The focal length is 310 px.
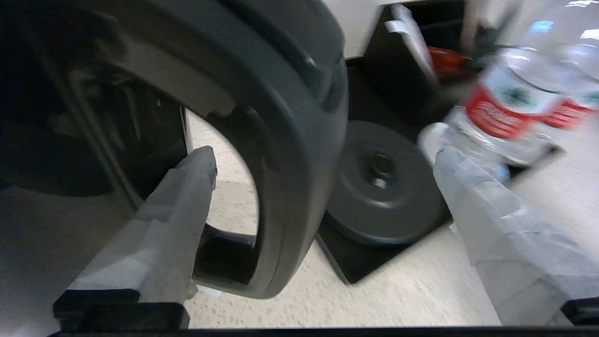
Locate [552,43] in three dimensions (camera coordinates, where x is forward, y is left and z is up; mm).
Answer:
(233, -194, 99)

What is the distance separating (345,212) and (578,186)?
322 millimetres

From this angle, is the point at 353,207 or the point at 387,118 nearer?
the point at 353,207

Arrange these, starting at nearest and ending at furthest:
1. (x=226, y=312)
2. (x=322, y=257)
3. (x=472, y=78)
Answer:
(x=226, y=312) < (x=322, y=257) < (x=472, y=78)

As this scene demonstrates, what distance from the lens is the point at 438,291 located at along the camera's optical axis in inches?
10.24

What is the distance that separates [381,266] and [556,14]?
23.8cm

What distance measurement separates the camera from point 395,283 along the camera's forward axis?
0.258 m

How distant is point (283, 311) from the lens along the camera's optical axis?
230mm

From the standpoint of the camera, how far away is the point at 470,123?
0.304 metres

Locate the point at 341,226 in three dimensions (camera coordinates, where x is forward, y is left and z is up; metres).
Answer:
(0.259, -0.035, -0.046)

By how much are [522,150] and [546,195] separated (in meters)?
0.060

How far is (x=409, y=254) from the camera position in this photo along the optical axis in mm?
276

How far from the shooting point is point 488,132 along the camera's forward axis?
0.961ft

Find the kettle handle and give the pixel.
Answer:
[289, 140]

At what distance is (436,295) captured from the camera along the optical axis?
25.8 cm

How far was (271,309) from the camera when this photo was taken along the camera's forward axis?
0.753 feet

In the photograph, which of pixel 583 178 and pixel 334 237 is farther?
pixel 583 178

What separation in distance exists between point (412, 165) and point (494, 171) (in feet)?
0.324
